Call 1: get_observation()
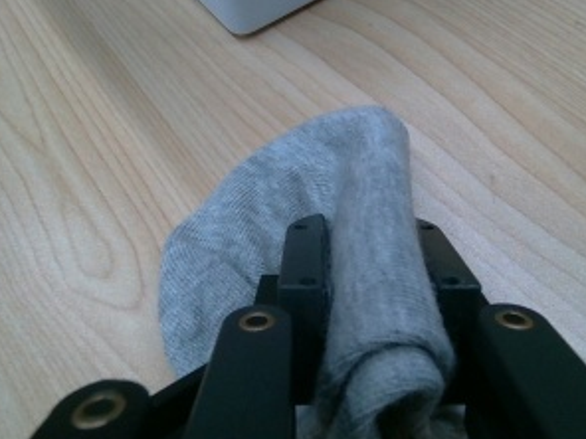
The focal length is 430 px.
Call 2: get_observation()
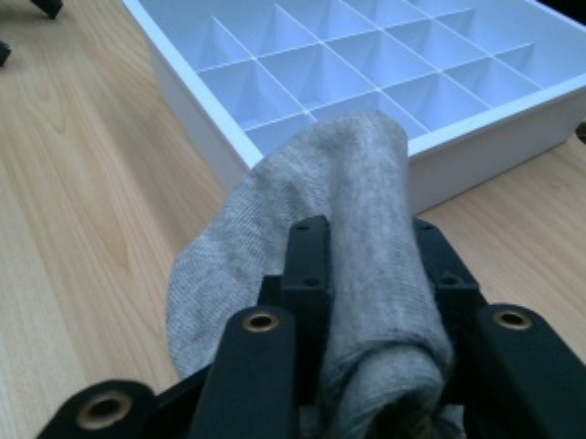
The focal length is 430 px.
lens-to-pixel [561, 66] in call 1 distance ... 14 cm.
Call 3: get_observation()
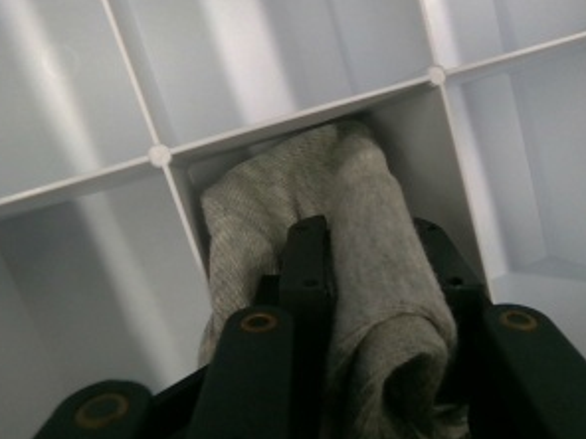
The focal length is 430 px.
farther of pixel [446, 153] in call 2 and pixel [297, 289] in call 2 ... Pixel [446, 153] in call 2.
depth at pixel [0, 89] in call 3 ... 13 cm.
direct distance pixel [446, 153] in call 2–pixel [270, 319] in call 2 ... 20 cm.
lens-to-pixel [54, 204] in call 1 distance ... 14 cm.
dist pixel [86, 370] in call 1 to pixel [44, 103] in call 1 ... 10 cm.
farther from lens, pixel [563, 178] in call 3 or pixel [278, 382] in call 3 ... Pixel [563, 178] in call 3.
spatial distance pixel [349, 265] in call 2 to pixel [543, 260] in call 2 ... 25 cm.
